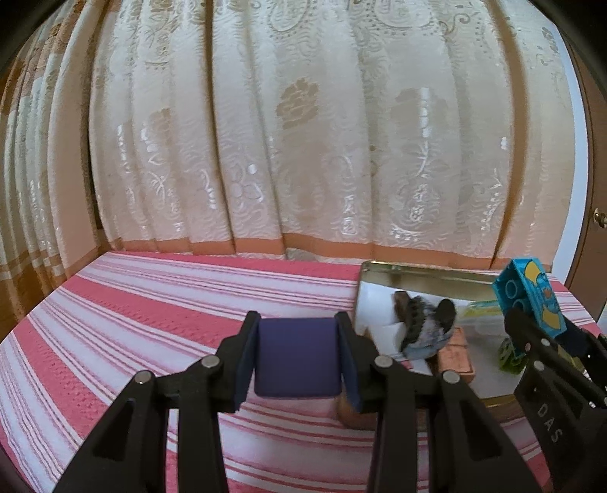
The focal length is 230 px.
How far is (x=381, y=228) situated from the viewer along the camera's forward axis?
37.0cm

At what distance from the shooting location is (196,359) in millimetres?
208

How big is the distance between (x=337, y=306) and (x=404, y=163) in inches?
9.36

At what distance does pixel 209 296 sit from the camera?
1.020 ft

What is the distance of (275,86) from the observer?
1.000 ft

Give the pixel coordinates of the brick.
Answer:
(529,300)

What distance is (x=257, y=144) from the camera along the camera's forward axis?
311mm

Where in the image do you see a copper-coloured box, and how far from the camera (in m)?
(455, 354), 0.172 m

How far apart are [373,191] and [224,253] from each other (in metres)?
0.286

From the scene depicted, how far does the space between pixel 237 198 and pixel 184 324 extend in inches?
8.26

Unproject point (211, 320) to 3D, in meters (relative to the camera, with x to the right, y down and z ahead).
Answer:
(-0.106, 0.075, 0.267)

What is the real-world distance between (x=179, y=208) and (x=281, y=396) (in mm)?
409

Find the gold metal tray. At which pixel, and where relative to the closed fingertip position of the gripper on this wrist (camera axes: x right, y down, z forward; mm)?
(417, 271), offset (161, -19, 149)

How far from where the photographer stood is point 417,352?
0.161 meters

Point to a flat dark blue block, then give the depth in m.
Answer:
[295,358], 0.096 m

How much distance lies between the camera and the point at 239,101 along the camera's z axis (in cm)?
27.5

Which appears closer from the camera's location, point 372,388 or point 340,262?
point 372,388

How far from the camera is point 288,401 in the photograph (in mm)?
172

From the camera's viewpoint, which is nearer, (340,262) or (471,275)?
(471,275)

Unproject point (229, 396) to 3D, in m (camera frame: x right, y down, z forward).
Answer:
(-0.021, 0.043, 0.062)

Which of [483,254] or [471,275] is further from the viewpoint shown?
[483,254]
